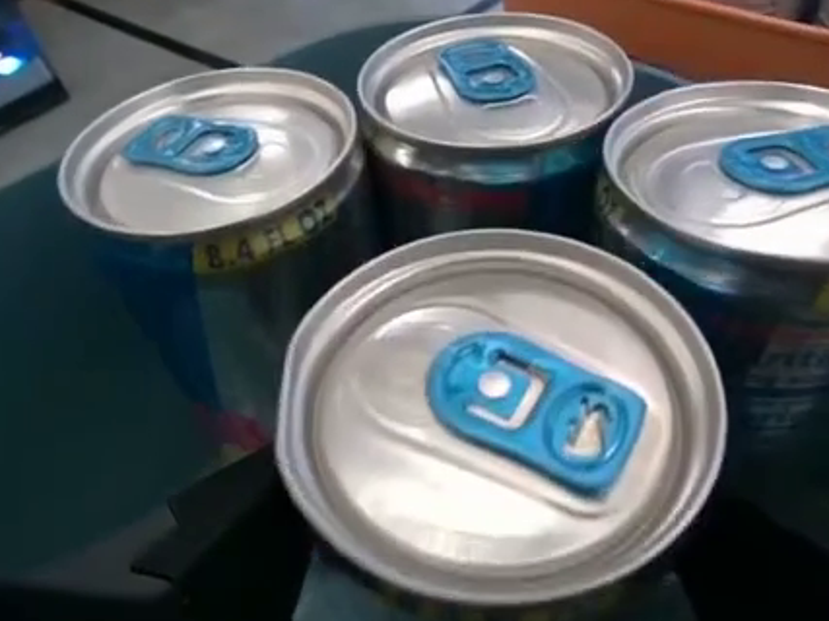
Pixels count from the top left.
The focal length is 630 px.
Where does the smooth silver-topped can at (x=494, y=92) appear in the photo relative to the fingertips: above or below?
Above
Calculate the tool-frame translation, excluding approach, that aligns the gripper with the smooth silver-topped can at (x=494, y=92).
Right by 0.1cm; up by 6.1cm
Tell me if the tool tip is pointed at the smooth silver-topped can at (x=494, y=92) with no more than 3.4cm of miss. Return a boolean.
False
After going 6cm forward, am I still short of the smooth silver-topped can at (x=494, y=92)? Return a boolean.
False
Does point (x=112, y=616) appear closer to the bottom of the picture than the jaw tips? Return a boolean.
True
